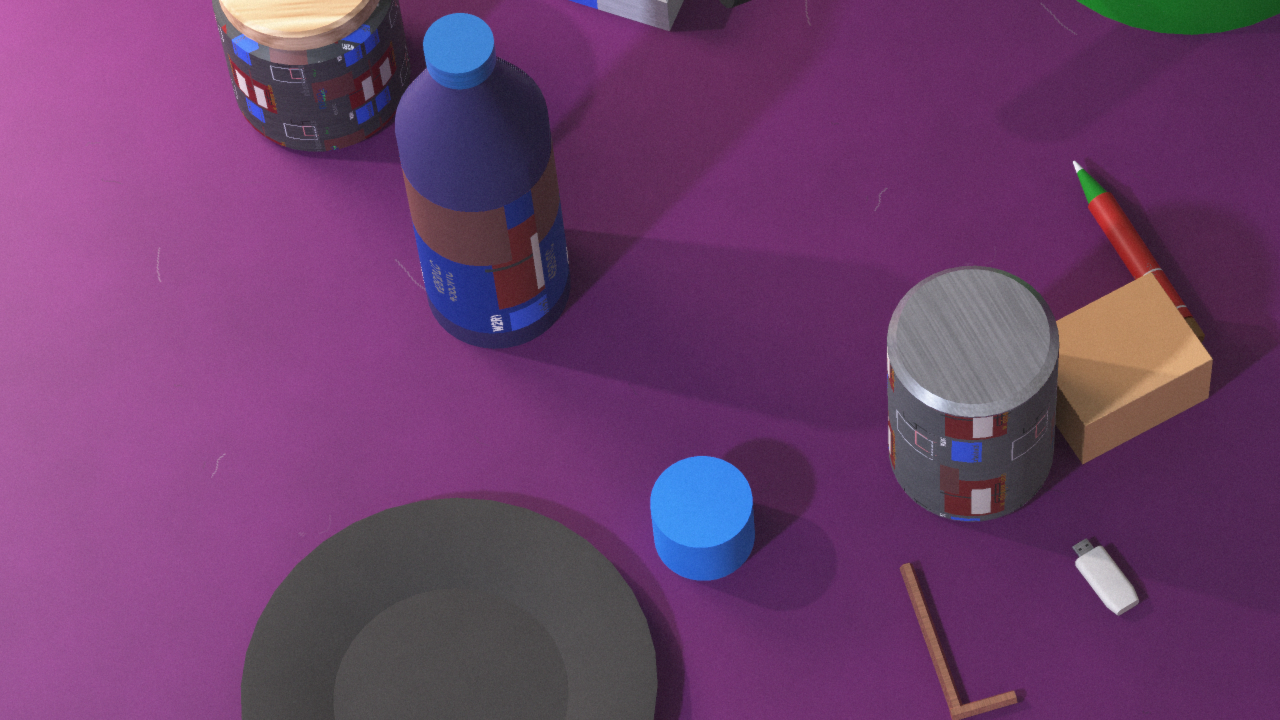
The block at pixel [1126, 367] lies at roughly 7 ft from the camera.
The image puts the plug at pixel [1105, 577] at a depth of 7 ft.
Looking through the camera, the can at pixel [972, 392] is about 7 ft away.
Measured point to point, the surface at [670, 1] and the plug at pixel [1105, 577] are 1 ft apart.
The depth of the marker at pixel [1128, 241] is 7 ft.
